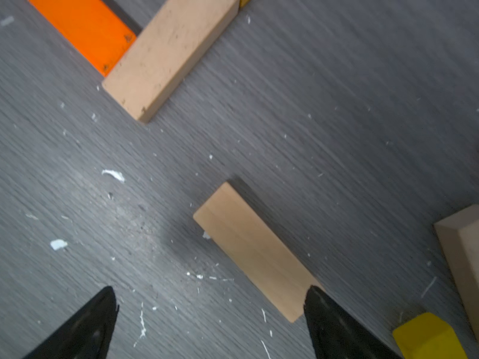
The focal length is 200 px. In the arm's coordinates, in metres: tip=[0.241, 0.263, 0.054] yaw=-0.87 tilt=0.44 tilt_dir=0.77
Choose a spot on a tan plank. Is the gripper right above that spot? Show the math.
Tan plank: at (226, 217)
Going straight down, the gripper lands at: (219, 258)
Gap right in the image ≈ 0.005 m
Gap up in the image ≈ 0.029 m
Image right, in the arm's axes = (cos(yaw), sin(yaw)) = (cos(-0.87), sin(-0.87)) = (0.645, -0.764)
Image up, in the arm's axes = (-sin(yaw), cos(yaw)) = (0.764, 0.645)
Move = gap right * image right + gap up * image up = 0.005 * (0.645, -0.764) + 0.029 * (0.764, 0.645) = (0.025, 0.015) m
Goal = tip + move = (0.241, 0.263) + (0.025, 0.015) = (0.266, 0.278) m
Distance to move = sqrt(0.025^2 + 0.015^2) = 0.029 m
Lined up (within 0.02 m)? 0.029 >= 0.02, so no
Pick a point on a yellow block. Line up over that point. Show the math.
Yellow block: at (425, 338)
Going straight down, the gripper lands at: (219, 258)
Gap right in the image ≈ 0.128 m
Gap up in the image ≈ -0.039 m
Image right, in the arm's axes = (cos(yaw), sin(yaw)) = (cos(-0.87), sin(-0.87)) = (0.645, -0.764)
Image up, in the arm's axes = (-sin(yaw), cos(yaw)) = (0.764, 0.645)
Move = gap right * image right + gap up * image up = 0.128 * (0.645, -0.764) + (-0.039) * (0.764, 0.645) = (0.053, -0.123) m
Goal = tip + move = (0.241, 0.263) + (0.053, -0.123) = (0.294, 0.140) m
Distance to move = sqrt(0.053^2 + (-0.123)^2) = 0.134 m
Lined up to begin with (within 0.02 m)? 0.134 >= 0.02, so no
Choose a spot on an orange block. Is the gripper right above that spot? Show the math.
Orange block: at (86, 21)
Going straight down, the gripper lands at: (219, 258)
Gap right in the image ≈ -0.078 m
Gap up in the image ≈ 0.135 m
Image right, in the arm's axes = (cos(yaw), sin(yaw)) = (cos(-0.87), sin(-0.87)) = (0.645, -0.764)
Image up, in the arm's axes = (-sin(yaw), cos(yaw)) = (0.764, 0.645)
Move = gap right * image right + gap up * image up = -0.078 * (0.645, -0.764) + 0.135 * (0.764, 0.645) = (0.053, 0.147) m
Goal = tip + move = (0.241, 0.263) + (0.053, 0.147) = (0.294, 0.410) m
Distance to move = sqrt(0.053^2 + 0.147^2) = 0.156 m
Lined up (within 0.02 m)? 0.156 >= 0.02, so no
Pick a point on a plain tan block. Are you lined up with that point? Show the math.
Plain tan block: at (188, 24)
Going straight down, the gripper lands at: (219, 258)
Gap right in the image ≈ -0.018 m
Gap up in the image ≈ 0.133 m
Image right, in the arm's axes = (cos(yaw), sin(yaw)) = (cos(-0.87), sin(-0.87)) = (0.645, -0.764)
Image up, in the arm's axes = (-sin(yaw), cos(yaw)) = (0.764, 0.645)
Move = gap right * image right + gap up * image up = -0.018 * (0.645, -0.764) + 0.133 * (0.764, 0.645) = (0.090, 0.100) m
Goal = tip + move = (0.241, 0.263) + (0.090, 0.100) = (0.331, 0.363) m
Distance to move = sqrt(0.090^2 + 0.100^2) = 0.135 m
Lined up (within 0.02 m)? 0.135 >= 0.02, so no
